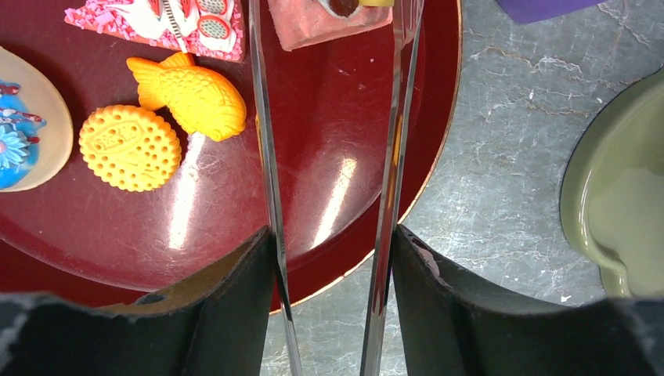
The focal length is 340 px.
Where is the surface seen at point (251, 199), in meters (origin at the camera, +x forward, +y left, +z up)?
(0.213, 0.054, -0.006)

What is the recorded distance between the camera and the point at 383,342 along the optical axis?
0.28m

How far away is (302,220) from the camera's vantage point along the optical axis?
0.22 m

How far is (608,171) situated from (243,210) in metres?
0.28

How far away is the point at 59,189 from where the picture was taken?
0.19m

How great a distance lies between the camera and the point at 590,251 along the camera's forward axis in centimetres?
27.7

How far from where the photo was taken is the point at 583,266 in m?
0.30

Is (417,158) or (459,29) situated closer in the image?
(459,29)

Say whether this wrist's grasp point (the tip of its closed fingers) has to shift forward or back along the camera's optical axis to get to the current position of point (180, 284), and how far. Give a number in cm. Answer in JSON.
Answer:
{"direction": "back", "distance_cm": 6.5}

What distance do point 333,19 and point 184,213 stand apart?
0.463ft

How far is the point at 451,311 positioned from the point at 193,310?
0.165ft

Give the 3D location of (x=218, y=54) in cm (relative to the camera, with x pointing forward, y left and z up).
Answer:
(15.4, 5.4, 6.2)

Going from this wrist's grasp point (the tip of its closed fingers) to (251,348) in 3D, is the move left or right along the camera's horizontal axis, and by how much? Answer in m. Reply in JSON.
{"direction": "left", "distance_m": 0.024}

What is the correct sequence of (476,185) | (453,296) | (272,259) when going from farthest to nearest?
(476,185) > (272,259) > (453,296)

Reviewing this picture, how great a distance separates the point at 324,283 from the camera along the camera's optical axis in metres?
0.22

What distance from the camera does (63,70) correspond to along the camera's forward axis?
17.0 cm

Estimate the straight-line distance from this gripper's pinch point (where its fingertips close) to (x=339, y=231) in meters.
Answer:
0.08

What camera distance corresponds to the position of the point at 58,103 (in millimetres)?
161

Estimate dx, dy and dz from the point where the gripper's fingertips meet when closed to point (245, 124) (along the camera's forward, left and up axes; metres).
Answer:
(0.034, 0.048, 0.054)

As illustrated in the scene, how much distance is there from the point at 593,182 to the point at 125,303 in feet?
1.12

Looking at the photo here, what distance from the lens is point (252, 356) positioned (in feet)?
0.33

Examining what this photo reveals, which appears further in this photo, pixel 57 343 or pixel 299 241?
pixel 299 241

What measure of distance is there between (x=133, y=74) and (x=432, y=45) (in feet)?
0.54

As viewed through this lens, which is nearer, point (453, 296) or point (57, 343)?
point (57, 343)

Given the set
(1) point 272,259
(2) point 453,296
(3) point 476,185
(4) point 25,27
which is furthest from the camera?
(3) point 476,185

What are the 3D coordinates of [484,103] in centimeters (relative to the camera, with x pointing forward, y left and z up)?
(22.8, -9.9, 5.8)

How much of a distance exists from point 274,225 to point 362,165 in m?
0.07
